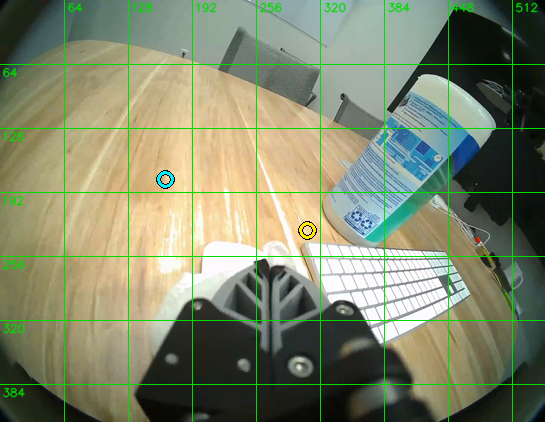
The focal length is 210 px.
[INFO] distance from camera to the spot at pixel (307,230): 25.1 cm
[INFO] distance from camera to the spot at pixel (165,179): 20.2 cm
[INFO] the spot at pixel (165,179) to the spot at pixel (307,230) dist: 16.8 cm
